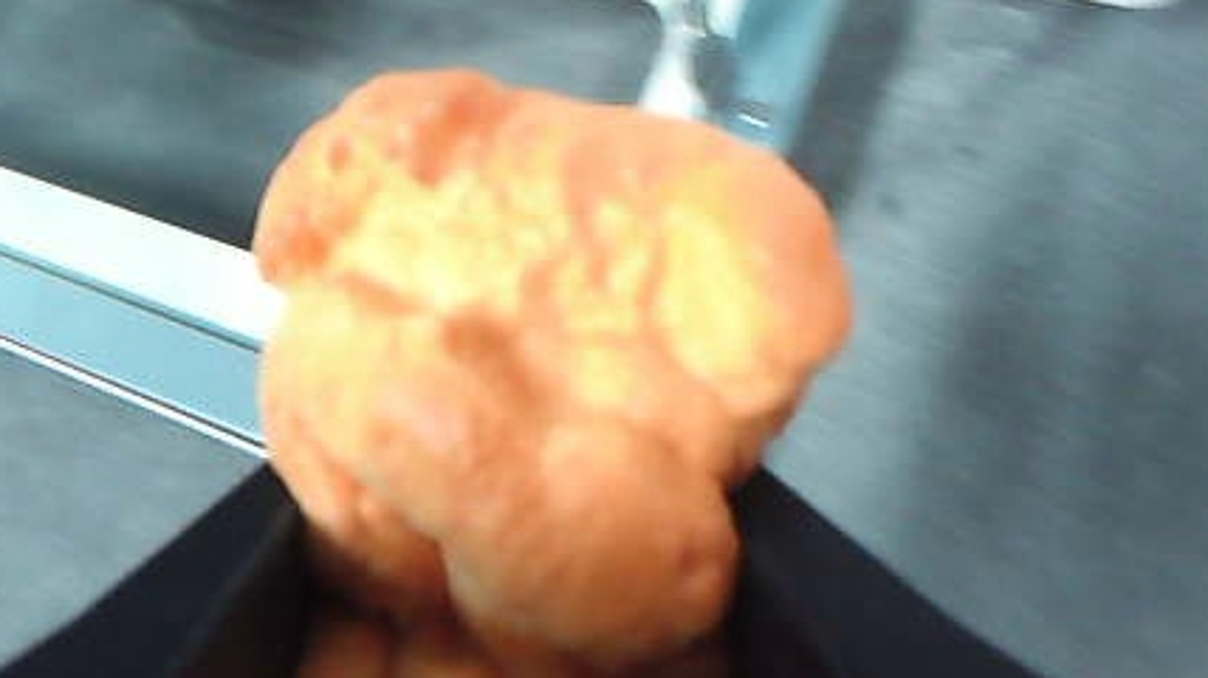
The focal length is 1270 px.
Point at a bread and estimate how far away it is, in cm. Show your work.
Pixel: (551, 298)
Endpoints: (272, 459), (760, 459)
Apparent span = 760 - 272 = 488 px
True span: about 4.2 cm
Depth = focal length * true span / apparent span = 1270 * 4.2 / 488 = 10.9 cm
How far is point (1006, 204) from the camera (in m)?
0.294
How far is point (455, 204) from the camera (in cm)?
11.0
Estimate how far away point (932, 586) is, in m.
0.264
